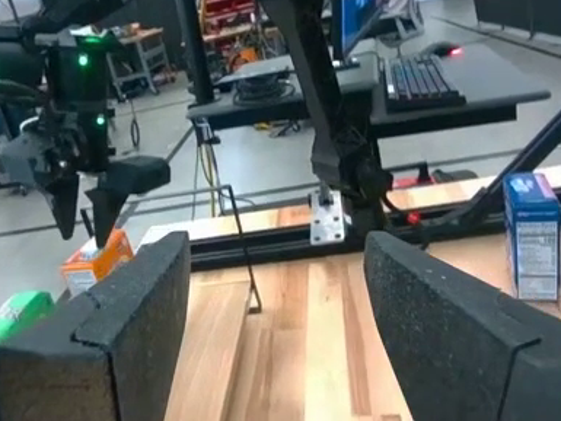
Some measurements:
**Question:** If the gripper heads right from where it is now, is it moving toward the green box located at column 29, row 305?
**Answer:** no

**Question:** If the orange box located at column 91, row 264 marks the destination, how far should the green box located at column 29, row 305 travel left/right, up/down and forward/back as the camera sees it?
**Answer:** 39 millimeters to the right / 26 millimeters up / 58 millimeters forward

